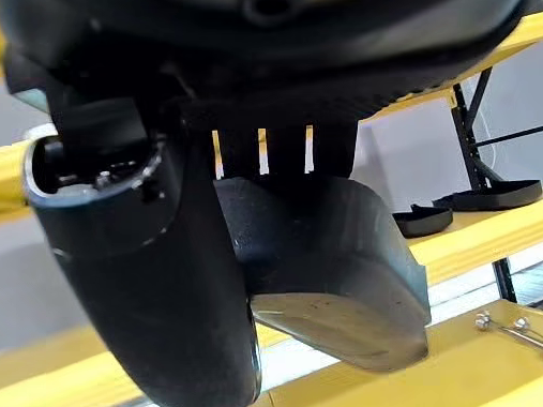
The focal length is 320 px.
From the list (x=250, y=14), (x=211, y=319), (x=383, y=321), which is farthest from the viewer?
(x=383, y=321)

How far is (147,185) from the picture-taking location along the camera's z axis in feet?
0.173

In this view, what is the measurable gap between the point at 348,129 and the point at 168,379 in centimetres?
8.8

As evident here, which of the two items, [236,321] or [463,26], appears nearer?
[463,26]

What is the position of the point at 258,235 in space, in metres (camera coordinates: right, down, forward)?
(-0.004, 0.009, 0.091)

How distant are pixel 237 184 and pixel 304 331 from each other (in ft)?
0.171

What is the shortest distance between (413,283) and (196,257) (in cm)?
7.9

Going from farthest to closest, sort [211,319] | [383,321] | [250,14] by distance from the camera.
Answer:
[383,321]
[211,319]
[250,14]

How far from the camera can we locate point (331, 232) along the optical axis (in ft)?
0.308

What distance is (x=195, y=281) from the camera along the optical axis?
65mm

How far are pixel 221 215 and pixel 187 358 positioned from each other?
3.3 cm

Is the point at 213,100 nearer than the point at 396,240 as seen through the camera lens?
Yes

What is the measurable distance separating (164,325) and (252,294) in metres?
0.024

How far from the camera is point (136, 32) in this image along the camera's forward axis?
4.7 centimetres

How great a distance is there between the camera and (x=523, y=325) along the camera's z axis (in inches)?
38.24

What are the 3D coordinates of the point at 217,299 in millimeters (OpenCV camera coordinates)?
(-12, 22, 71)

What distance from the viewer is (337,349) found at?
111 mm

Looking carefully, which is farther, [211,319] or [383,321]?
[383,321]

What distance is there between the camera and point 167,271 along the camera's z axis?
6.0 cm

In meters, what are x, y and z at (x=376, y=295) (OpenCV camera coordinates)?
(0.029, 0.026, 0.093)

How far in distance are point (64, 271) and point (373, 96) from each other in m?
0.069

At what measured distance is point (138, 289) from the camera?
2.33 inches

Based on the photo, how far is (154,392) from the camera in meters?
0.076
